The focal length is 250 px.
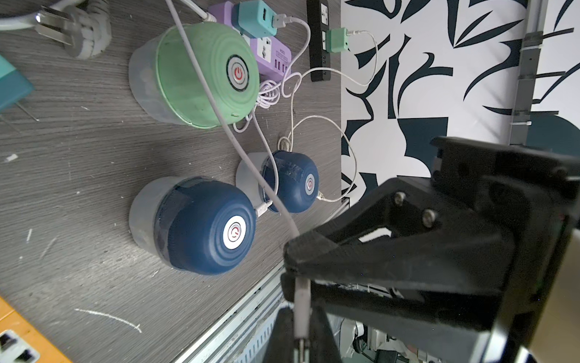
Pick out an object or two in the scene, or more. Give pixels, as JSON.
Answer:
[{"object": "white cable", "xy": [302, 300]}]

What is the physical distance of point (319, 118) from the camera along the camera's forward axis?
2.040 ft

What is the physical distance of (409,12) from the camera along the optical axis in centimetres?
66.7

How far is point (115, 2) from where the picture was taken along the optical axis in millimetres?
236

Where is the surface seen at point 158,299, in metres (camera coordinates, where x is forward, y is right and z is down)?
(0.294, -0.154, 0.131)

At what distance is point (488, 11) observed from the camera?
581 millimetres

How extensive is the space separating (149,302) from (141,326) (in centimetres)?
2.4

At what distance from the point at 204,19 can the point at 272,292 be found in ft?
1.452

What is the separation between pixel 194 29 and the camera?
0.685 ft

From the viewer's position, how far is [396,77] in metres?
0.715

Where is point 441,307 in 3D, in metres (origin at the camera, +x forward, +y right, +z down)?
(0.104, 0.066, 0.051)

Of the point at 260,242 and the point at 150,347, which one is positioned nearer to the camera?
the point at 150,347

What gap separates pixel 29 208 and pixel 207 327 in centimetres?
25.7

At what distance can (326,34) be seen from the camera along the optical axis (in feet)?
1.805

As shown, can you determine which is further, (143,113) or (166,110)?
(143,113)

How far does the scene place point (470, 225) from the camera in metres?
0.095

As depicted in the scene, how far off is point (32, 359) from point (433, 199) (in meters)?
0.285
